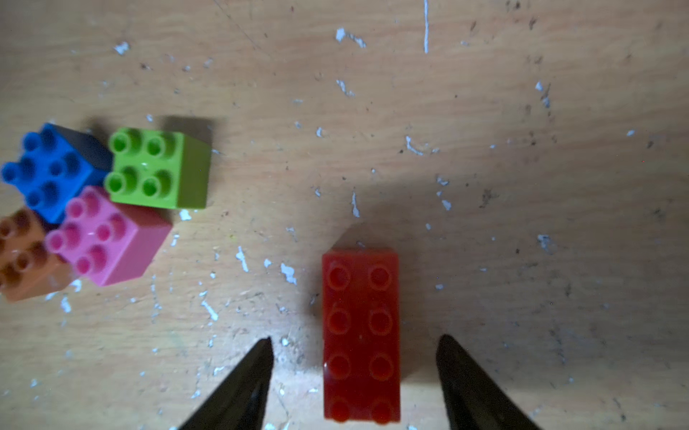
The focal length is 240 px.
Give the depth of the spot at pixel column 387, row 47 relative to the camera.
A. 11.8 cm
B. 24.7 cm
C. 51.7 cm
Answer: A. 11.8 cm
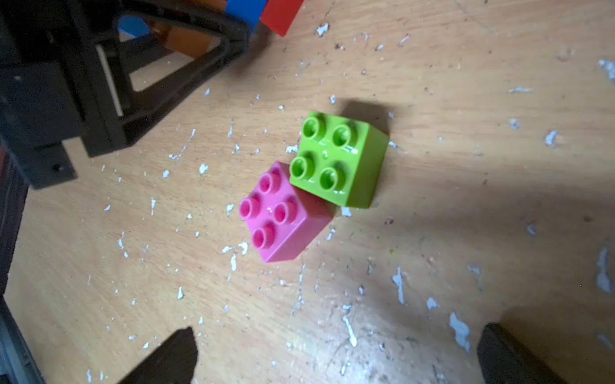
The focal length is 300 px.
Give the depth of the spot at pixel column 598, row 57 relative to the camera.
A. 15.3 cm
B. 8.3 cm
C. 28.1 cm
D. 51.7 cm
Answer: B. 8.3 cm
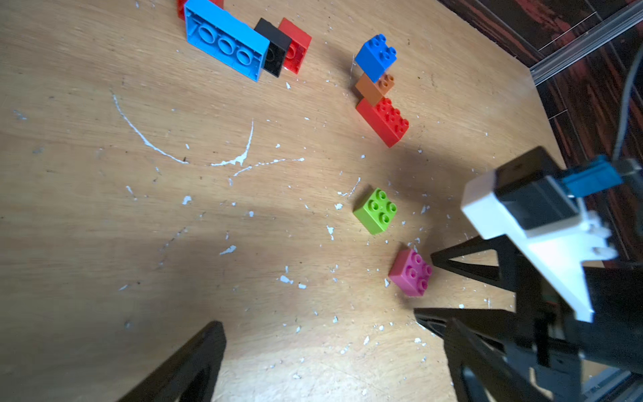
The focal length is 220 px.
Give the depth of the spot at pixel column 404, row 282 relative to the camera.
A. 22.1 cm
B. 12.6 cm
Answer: A. 22.1 cm
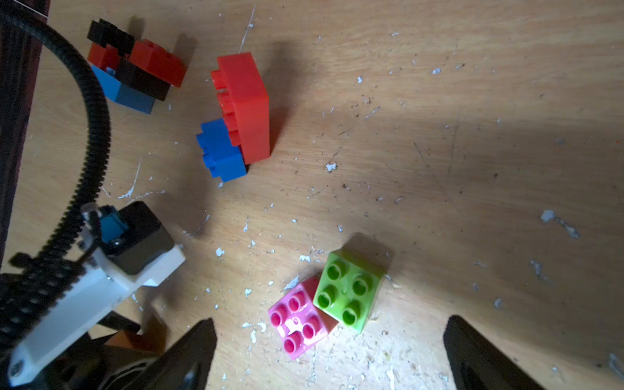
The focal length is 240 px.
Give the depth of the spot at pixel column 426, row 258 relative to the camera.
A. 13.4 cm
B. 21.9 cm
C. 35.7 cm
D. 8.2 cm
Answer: A. 13.4 cm
